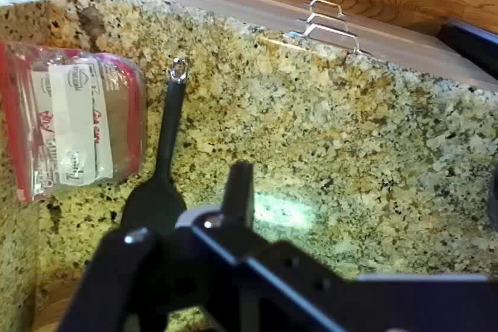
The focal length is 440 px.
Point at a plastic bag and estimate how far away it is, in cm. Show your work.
Position in the image: (73, 91)
Opposite edges: (64, 49), (89, 184)
Size in pixels = √((89 - 64)² + (184 - 49)²) = 137 px
Physical size ≈ 17.0 cm
Distance from the camera = focal length × physical size / size in pixels = 440 × 17.0 / 137 = 54.6 cm
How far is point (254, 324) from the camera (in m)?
0.10
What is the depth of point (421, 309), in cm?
8.7
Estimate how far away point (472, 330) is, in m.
0.08
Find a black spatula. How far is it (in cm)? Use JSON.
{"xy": [155, 205], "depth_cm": 64.4}
